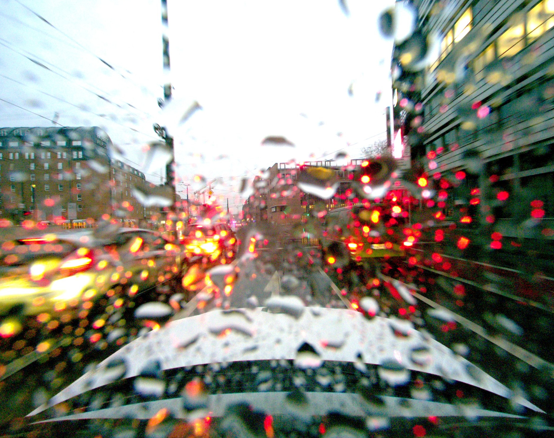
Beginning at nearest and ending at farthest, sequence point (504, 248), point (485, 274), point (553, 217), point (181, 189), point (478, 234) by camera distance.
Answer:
point (485, 274)
point (504, 248)
point (553, 217)
point (478, 234)
point (181, 189)

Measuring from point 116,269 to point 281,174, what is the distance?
74924 millimetres

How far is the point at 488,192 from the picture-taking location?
13569 millimetres

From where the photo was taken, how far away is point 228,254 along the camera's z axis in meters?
8.56

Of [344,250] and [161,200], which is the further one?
[161,200]

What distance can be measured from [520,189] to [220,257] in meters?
16.0

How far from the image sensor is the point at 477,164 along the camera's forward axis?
45.4ft

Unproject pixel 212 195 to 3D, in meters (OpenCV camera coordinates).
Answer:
(-5.34, -1.89, 19.09)

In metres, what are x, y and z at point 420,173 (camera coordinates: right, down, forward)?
(12.50, -3.89, 19.96)

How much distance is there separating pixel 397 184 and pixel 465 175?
187 inches

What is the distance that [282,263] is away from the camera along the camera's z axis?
7882 millimetres

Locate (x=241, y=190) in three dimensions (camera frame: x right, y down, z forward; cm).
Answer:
(-294, -235, 1948)

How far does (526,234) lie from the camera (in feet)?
37.1

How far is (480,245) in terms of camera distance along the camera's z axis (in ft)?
35.6

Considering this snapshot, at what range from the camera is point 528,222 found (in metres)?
11.8

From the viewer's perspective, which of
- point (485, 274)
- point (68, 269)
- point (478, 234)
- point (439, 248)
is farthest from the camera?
point (439, 248)

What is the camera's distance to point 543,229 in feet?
35.2

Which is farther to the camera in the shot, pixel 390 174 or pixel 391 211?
pixel 390 174

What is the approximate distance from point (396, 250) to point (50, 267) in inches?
269

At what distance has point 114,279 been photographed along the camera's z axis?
339cm

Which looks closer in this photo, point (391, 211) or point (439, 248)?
point (391, 211)

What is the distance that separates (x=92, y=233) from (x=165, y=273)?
186 centimetres

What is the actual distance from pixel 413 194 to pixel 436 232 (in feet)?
12.1
